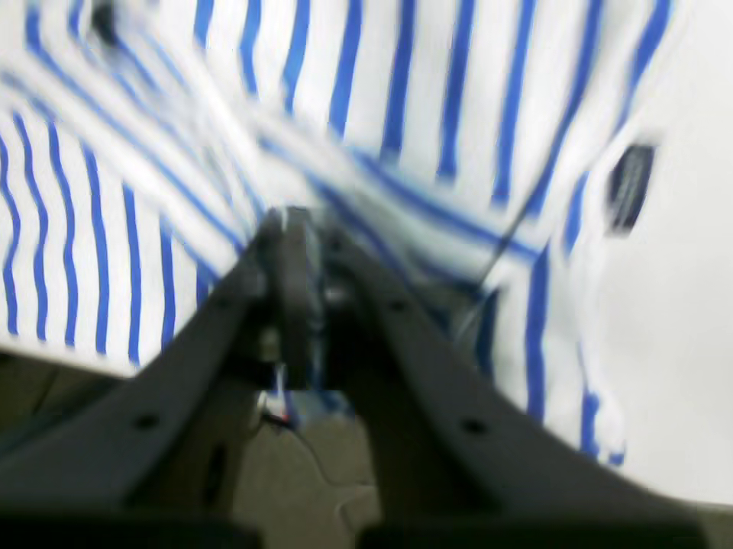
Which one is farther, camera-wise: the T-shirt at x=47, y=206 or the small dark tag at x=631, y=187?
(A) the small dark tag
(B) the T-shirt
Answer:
B
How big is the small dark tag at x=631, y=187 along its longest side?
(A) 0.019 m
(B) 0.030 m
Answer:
B
